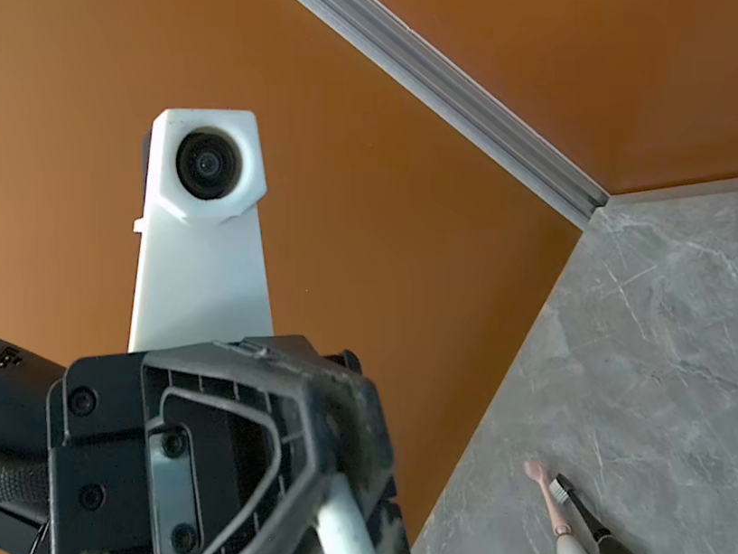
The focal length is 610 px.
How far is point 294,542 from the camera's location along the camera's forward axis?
0.387 ft

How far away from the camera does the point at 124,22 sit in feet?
2.172

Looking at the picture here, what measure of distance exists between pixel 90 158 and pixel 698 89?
619 millimetres

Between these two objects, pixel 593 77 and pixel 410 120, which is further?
pixel 410 120

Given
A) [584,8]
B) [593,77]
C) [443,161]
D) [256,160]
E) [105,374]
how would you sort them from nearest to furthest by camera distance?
[105,374]
[256,160]
[584,8]
[593,77]
[443,161]

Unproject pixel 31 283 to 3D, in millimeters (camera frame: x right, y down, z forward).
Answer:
(-385, 7, 630)

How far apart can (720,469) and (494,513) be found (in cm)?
22.2

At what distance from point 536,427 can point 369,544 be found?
627 mm

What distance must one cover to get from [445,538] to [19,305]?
532 millimetres

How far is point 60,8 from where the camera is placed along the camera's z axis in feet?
2.086

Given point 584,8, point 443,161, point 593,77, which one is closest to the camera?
point 584,8

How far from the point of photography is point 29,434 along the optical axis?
212mm

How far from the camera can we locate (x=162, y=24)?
67.8cm

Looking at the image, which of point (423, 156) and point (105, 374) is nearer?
point (105, 374)

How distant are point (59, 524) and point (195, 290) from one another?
0.241 feet

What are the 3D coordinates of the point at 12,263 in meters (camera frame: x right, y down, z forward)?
(-0.405, -0.014, 0.623)

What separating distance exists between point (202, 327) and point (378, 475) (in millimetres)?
101

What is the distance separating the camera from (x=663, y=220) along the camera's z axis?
0.728 metres

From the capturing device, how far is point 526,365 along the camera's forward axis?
772 millimetres

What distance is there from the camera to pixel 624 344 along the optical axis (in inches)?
26.40

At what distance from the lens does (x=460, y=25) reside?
0.709m

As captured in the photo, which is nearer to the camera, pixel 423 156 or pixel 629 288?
pixel 629 288

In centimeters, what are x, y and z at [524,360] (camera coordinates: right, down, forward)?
(17.3, 8.8, 78.2)
